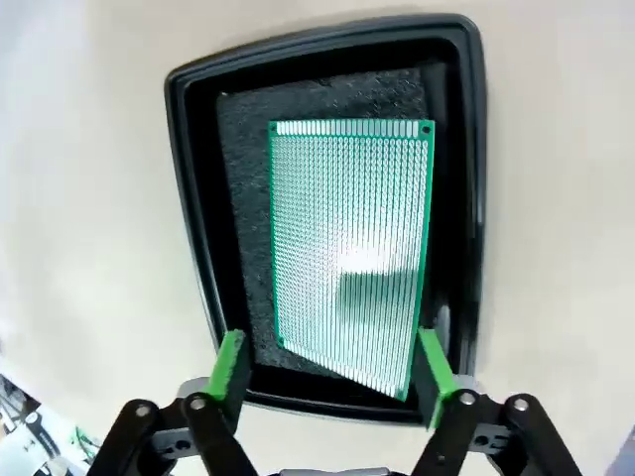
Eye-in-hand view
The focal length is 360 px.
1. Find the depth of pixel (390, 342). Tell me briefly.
Close to 0.170 m.
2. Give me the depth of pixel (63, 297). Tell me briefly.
Looks like 0.287 m.
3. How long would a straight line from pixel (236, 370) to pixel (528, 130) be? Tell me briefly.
The distance is about 0.156 m.
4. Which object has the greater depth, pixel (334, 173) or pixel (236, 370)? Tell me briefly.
Pixel (334, 173) lies farther out.
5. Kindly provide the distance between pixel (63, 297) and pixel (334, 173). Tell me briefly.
Roughly 0.300 m in a straight line.
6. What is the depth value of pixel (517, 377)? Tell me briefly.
Close to 0.175 m.
